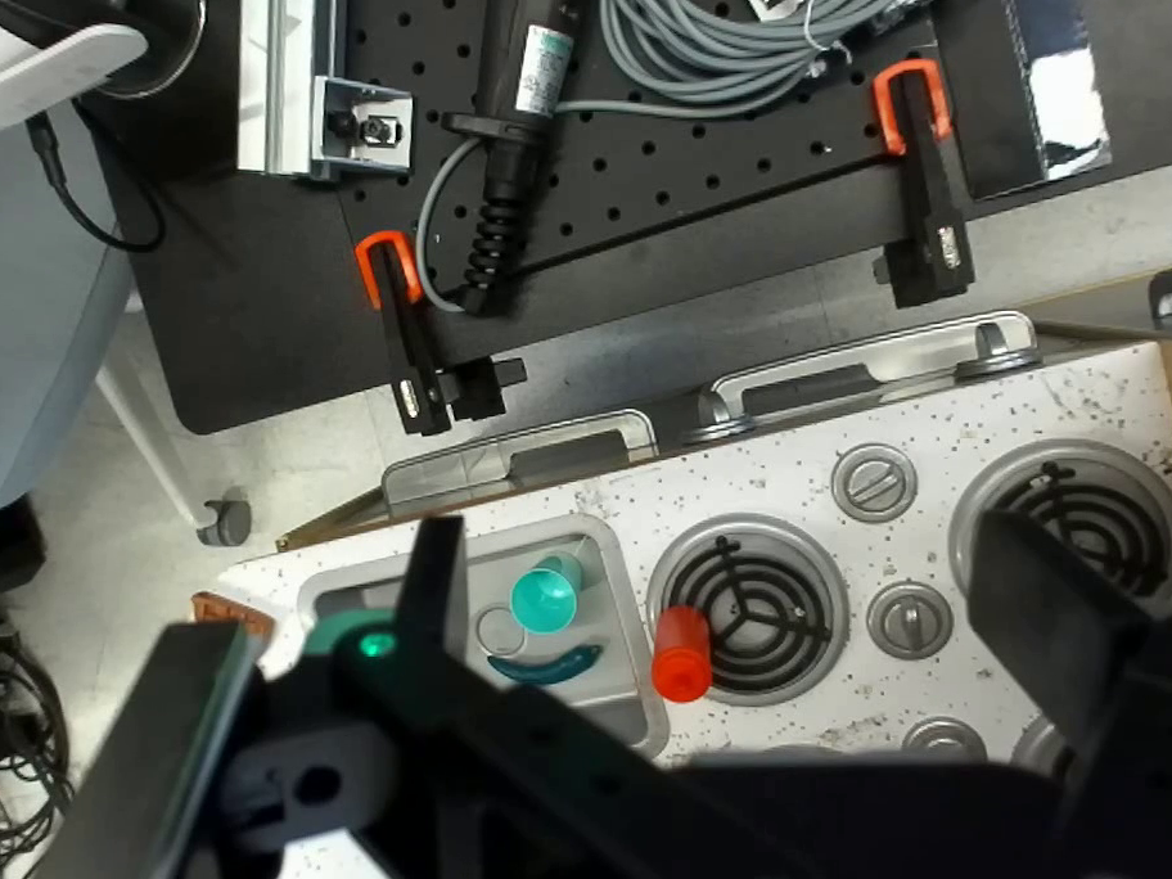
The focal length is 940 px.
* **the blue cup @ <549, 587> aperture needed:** 0.043 metres
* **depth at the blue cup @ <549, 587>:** 0.647 metres
